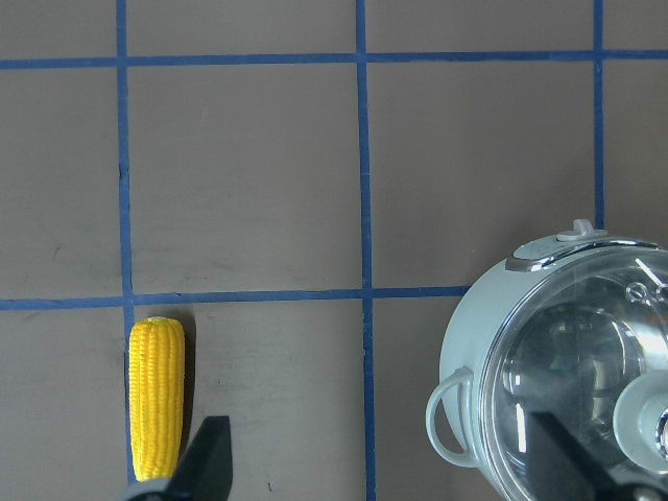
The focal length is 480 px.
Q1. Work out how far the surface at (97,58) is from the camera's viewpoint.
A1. About 0.481 metres.

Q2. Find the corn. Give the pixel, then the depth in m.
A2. (158,397), 0.441 metres

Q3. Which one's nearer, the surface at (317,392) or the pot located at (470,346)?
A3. The pot located at (470,346).

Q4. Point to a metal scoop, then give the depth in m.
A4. I can't see the metal scoop here.

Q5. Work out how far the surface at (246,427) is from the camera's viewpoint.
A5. About 0.488 metres.

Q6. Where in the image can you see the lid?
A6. (569,365)

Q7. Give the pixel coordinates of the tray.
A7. The camera can't see the tray from here.

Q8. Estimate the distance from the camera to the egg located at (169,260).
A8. I can't answer that: there isn't an egg in the photo.

